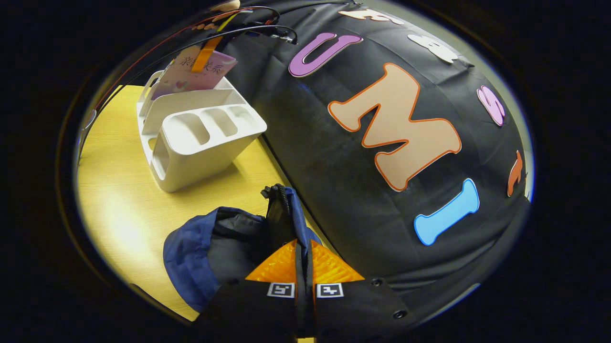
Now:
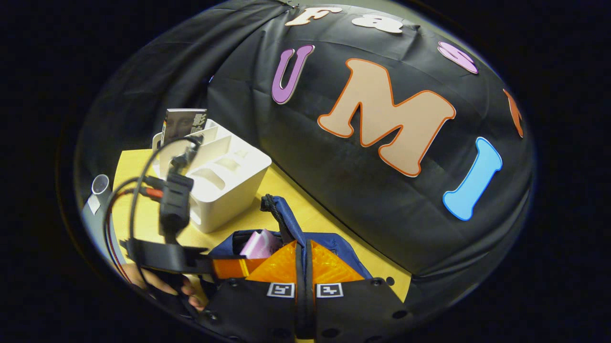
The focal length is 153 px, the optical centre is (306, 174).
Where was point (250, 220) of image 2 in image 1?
[219, 187]
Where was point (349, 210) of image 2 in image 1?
[320, 202]
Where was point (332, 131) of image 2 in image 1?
[338, 120]
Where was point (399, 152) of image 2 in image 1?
[394, 164]
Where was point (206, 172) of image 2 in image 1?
[192, 119]
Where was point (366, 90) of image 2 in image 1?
[390, 96]
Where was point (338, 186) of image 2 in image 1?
[319, 176]
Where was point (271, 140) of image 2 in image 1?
[267, 108]
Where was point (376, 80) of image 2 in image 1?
[404, 91]
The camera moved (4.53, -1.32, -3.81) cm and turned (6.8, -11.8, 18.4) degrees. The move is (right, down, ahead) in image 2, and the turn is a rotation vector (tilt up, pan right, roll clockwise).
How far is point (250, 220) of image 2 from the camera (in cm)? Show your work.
In image 1: (219, 187)
Lens distortion: too large to triangulate
Depth by eye ≈ 42.7 cm
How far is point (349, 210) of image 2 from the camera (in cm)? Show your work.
In image 1: (320, 202)
Lens distortion: too large to triangulate
Depth by eye ≈ 56.4 cm
